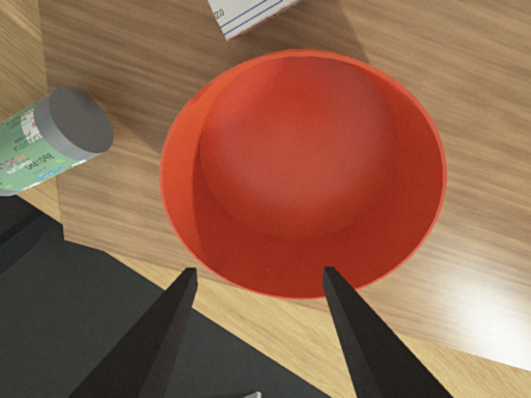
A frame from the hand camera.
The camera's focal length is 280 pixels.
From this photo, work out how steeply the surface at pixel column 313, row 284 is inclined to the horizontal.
Approx. 89 degrees
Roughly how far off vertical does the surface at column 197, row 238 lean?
Approx. 1 degree
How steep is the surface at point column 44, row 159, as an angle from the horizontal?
Approx. 24 degrees
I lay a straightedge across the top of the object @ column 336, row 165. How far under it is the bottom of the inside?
Approx. 2.7 inches
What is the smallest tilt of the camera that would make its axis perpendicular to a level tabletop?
Approx. 32 degrees
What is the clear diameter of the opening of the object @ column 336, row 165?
Approx. 6.7 inches
